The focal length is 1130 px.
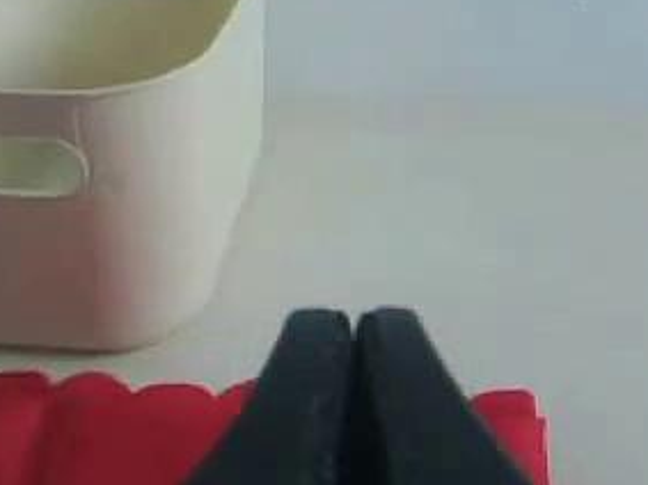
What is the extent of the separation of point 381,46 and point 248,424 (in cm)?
65.4

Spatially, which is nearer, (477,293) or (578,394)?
(578,394)

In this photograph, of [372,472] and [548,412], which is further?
[548,412]

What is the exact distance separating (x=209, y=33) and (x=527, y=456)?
336 mm

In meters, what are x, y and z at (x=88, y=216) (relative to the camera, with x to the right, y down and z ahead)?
(-0.102, -0.012, 0.495)

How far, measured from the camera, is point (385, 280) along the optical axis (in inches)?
23.18

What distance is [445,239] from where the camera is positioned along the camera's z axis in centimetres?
61.8

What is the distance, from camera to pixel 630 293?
1.889 ft

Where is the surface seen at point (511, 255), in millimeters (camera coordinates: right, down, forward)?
(100, 6, 605)

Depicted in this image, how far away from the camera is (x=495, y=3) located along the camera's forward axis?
0.701 m

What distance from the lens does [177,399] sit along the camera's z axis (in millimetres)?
516

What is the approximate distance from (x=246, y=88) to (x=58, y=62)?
17.0 cm

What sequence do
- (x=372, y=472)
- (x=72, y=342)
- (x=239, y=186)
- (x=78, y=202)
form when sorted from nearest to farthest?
(x=372, y=472), (x=78, y=202), (x=72, y=342), (x=239, y=186)

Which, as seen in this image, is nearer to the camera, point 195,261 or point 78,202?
point 78,202

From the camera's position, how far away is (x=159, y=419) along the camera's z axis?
505 millimetres

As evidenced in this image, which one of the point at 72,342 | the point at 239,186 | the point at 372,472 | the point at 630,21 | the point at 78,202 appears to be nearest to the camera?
the point at 372,472

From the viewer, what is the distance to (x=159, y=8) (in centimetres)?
68.5

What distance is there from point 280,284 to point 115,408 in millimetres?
114

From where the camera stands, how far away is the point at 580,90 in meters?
0.731

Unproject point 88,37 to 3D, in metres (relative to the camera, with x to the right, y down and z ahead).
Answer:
(-0.148, -0.127, 0.698)

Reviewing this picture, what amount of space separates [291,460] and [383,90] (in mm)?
674

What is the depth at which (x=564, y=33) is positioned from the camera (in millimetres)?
708

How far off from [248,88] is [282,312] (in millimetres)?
120
